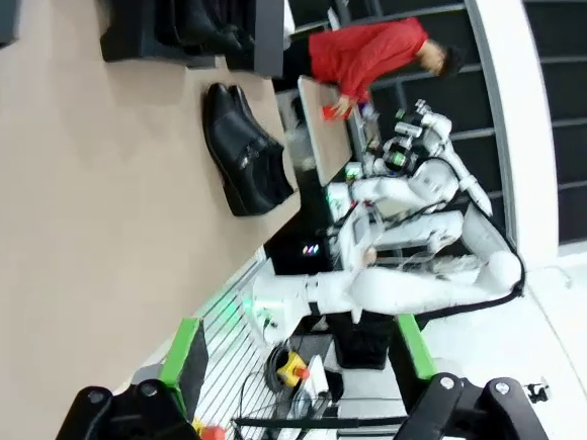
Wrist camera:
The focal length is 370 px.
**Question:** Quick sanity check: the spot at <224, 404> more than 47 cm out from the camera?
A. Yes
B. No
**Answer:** A

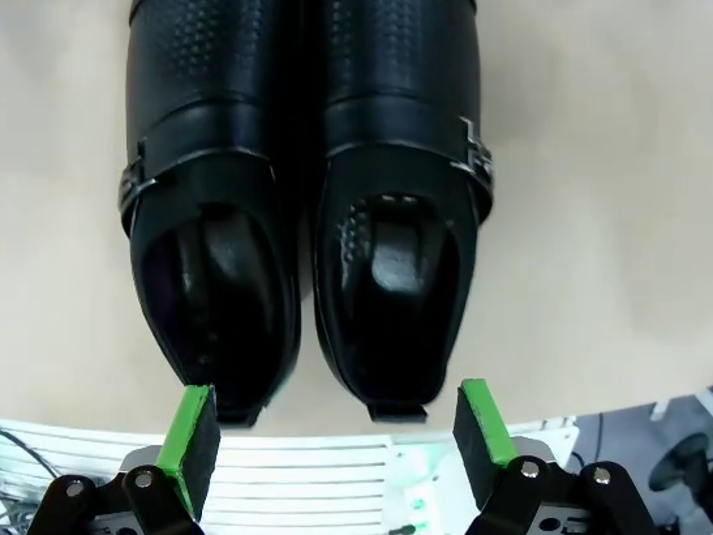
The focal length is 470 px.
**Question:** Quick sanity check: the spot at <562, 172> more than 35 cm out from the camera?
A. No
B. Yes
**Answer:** A

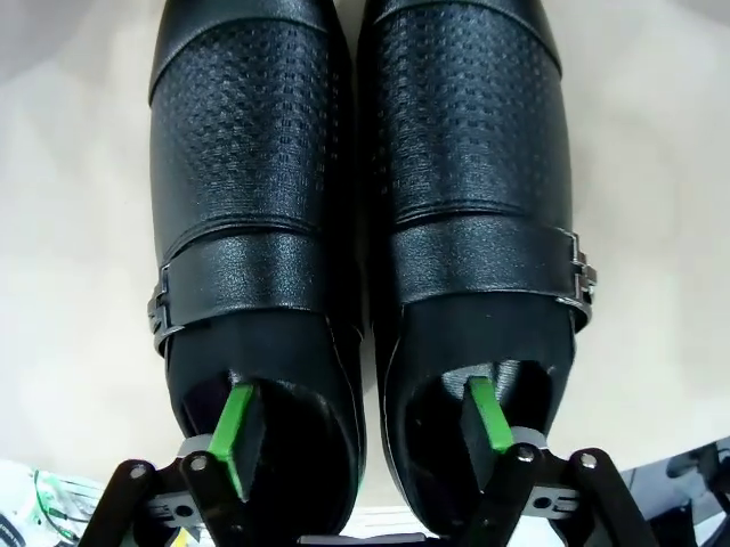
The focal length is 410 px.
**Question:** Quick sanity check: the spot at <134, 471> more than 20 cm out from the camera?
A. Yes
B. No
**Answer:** B

